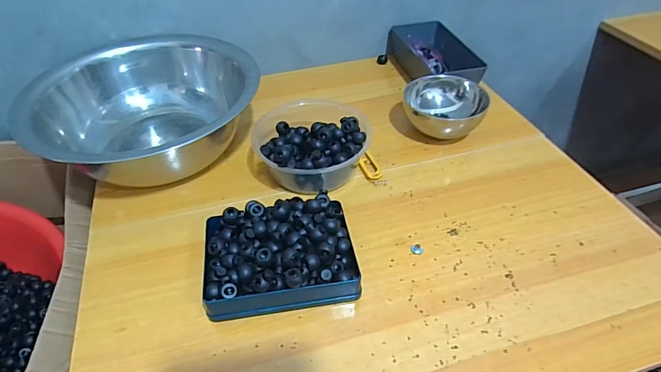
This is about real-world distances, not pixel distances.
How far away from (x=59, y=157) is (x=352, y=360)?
0.382 meters

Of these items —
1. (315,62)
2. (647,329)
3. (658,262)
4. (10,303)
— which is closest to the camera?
(647,329)

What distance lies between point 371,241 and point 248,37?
0.410 m

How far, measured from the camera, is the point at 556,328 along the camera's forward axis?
366 mm

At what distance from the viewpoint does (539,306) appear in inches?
15.05

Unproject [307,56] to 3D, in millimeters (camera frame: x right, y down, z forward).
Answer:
(-41, -224, 711)

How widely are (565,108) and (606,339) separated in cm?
78.3

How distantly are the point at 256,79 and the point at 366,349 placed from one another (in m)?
0.347

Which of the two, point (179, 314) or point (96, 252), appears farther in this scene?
point (96, 252)

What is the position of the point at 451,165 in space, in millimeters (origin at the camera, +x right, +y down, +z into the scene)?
(155, -26, 529)

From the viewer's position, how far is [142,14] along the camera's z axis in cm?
58.8

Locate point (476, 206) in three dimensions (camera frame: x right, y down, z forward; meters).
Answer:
(0.170, 0.025, 0.479)

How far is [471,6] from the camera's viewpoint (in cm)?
73.3

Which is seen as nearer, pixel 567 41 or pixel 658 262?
pixel 658 262

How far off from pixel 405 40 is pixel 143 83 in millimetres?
419

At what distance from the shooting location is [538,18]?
807 mm

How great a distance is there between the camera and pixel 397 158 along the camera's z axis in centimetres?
54.1

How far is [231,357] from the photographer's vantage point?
0.345m

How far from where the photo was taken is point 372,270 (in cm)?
41.3

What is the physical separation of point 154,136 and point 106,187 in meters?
0.112

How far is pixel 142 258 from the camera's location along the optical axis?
0.427 m

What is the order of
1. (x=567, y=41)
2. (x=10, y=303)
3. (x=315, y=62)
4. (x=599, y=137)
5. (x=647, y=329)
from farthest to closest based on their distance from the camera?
1. (x=599, y=137)
2. (x=567, y=41)
3. (x=315, y=62)
4. (x=10, y=303)
5. (x=647, y=329)

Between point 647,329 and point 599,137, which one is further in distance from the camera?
point 599,137
